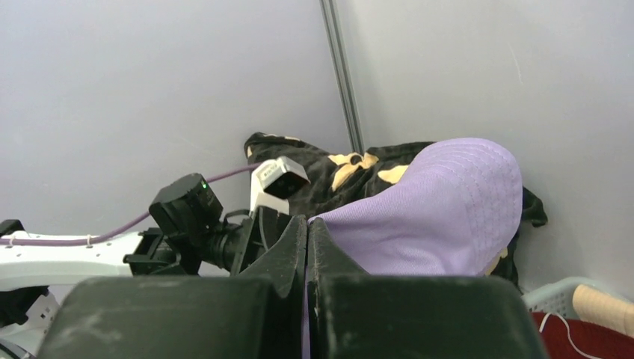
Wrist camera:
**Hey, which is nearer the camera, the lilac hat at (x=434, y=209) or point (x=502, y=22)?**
lilac hat at (x=434, y=209)

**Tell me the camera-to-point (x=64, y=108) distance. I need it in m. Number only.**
0.659

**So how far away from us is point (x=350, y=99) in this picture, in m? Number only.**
0.931

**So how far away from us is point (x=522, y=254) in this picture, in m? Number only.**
0.627

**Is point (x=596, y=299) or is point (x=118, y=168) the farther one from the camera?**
point (x=118, y=168)

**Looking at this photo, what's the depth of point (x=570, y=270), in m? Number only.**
0.550

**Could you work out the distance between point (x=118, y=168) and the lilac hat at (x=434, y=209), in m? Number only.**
0.775

